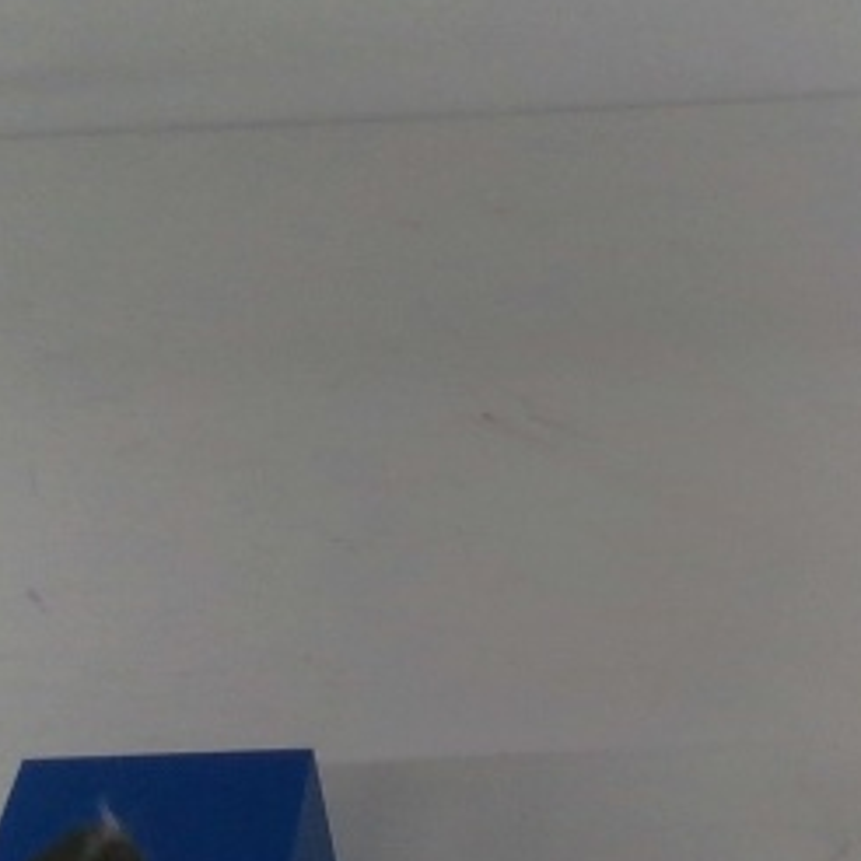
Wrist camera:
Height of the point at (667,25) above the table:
2.9 centimeters
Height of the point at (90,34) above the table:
3.7 centimeters
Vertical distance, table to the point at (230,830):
5.6 centimeters
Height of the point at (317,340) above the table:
0.0 centimeters
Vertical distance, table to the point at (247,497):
0.0 centimeters
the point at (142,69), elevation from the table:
2.3 centimeters
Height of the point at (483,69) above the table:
1.6 centimeters
